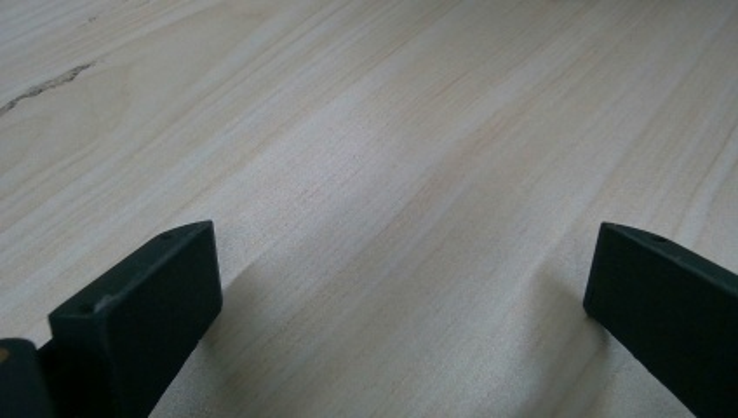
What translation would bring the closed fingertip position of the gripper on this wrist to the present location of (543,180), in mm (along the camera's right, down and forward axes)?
(44, -16, 1)

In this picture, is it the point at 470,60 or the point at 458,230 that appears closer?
the point at 458,230

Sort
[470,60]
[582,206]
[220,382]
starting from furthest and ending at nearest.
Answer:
[470,60]
[582,206]
[220,382]

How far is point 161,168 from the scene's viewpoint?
0.379ft

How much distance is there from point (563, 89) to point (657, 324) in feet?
0.297

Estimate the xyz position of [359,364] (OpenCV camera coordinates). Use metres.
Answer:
(-0.002, 0.038, 0.092)

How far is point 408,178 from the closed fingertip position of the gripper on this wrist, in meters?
0.017

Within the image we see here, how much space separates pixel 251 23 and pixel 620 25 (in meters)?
0.143

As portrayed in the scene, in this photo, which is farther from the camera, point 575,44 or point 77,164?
point 575,44

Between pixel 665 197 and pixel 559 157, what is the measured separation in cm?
3.2

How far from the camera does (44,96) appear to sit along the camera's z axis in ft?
0.418

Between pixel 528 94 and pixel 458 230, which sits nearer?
pixel 458 230

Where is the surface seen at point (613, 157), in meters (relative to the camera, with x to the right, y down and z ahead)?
(0.077, -0.016, 0.119)

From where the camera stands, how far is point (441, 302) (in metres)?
0.098

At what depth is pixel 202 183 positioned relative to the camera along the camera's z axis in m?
0.113

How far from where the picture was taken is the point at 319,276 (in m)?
0.101

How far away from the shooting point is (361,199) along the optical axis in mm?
111

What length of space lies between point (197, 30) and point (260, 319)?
4.45 inches

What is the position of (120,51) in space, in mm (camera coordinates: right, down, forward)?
(-91, -58, 137)

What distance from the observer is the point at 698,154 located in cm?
11.9

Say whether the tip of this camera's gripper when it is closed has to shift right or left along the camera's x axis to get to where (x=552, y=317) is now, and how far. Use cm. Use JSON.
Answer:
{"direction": "right", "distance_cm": 3.8}

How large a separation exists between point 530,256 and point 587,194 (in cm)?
2.9

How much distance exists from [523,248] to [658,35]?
0.110 metres

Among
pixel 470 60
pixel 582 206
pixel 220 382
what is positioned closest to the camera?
pixel 220 382

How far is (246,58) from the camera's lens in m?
0.136

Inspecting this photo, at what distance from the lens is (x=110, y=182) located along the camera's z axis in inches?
4.45

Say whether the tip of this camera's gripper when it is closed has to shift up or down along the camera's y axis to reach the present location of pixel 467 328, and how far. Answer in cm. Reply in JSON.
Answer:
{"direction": "down", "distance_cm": 2.3}
